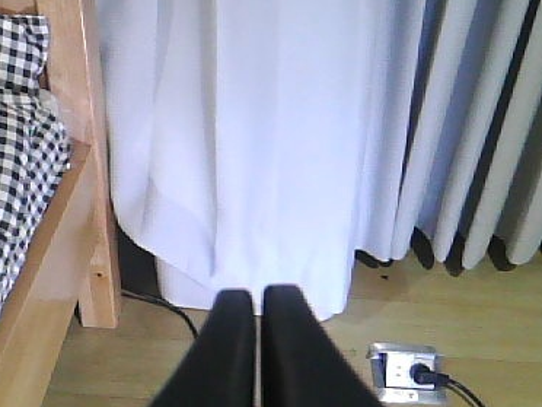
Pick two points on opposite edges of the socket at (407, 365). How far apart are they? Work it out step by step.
Physical size: about 10.0 cm
Opposite edges: (405, 403), (409, 345)
Size in the image = sqrt((409 - 405)^2 + (403 - 345)^2) = 58 px
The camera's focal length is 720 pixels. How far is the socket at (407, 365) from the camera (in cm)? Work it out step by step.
Distance from the camera = focal length * physical size / size in the image = 720 * 10.0 / 58 = 124.1 cm
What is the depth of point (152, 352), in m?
1.28
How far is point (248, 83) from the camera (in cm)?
107.5
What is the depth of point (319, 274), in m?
1.26
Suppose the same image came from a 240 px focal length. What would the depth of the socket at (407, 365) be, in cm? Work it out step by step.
Distance from the camera = focal length * physical size / size in the image = 240 * 10.0 / 58 = 41.4 cm
